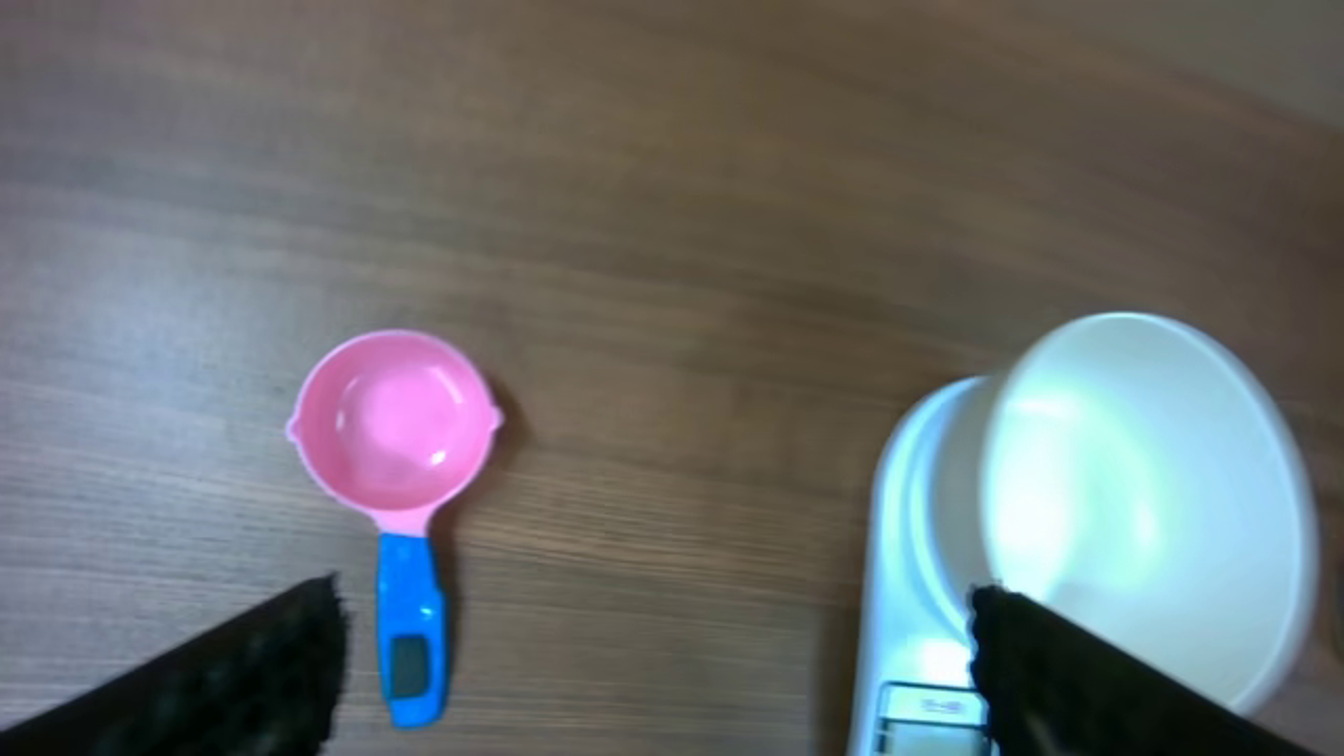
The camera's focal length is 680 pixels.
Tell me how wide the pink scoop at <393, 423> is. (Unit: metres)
0.073 metres

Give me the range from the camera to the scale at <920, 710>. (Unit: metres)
0.320 metres

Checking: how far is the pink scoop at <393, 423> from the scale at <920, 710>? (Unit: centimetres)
27.7 centimetres

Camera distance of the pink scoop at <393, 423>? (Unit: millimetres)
294 millimetres

